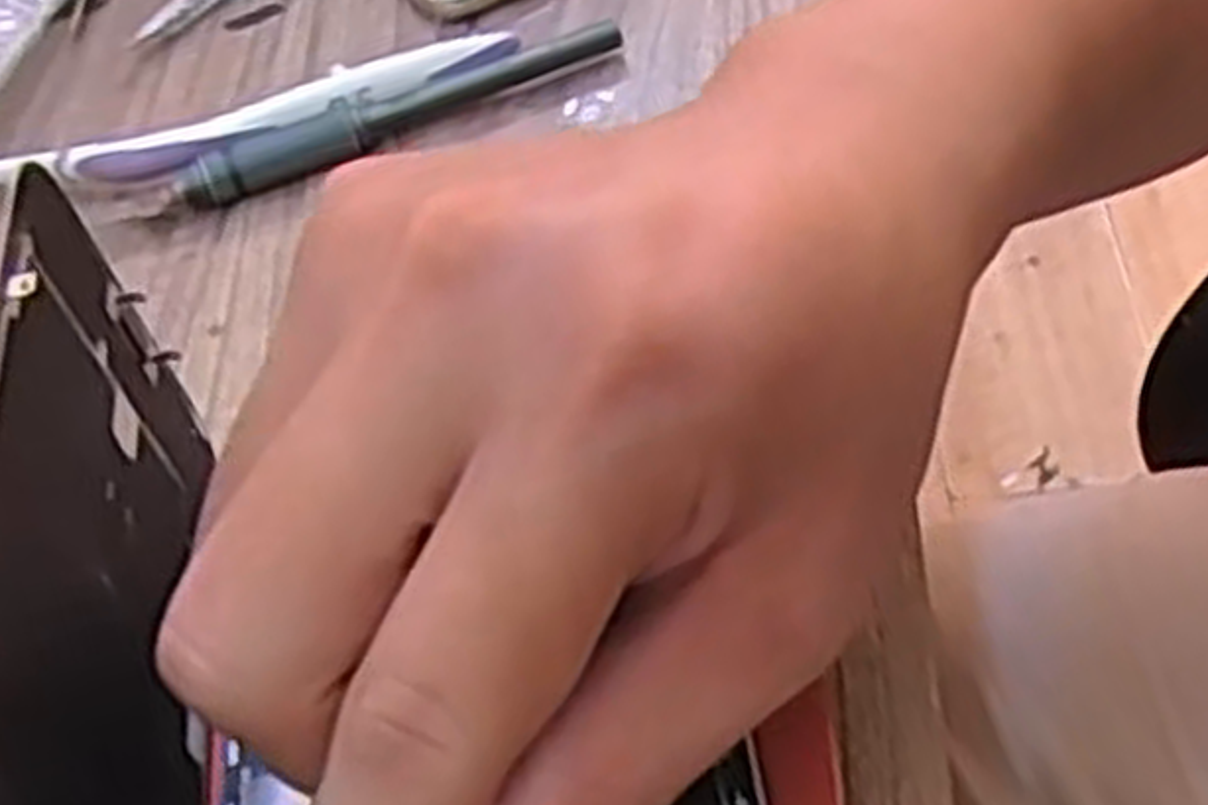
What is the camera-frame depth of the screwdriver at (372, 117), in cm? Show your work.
Opposite edges: (170, 196), (622, 36)
Real span across the line of sight ≈ 12.3 cm
Apparent span = sqrt((622 - 170)^2 + (196 - 36)^2) = 479 px
Focal length ≈ 1570 px
Distance = focal length * real span / apparent span = 1570 * 12.3 / 479 = 40.3 cm
